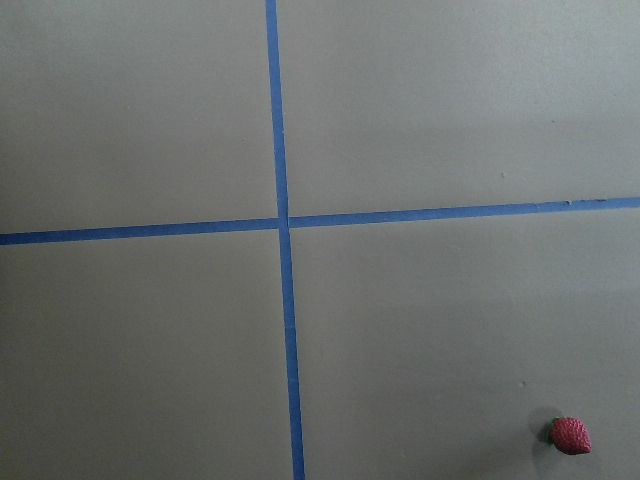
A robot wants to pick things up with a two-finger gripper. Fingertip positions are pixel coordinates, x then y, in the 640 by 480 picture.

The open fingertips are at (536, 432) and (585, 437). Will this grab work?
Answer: Yes

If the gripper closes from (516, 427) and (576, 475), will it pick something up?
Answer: No

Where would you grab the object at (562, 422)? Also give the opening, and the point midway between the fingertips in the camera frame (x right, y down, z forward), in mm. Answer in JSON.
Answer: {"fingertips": [[549, 470], [574, 393]], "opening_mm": 71, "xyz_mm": [212, 166, 408]}

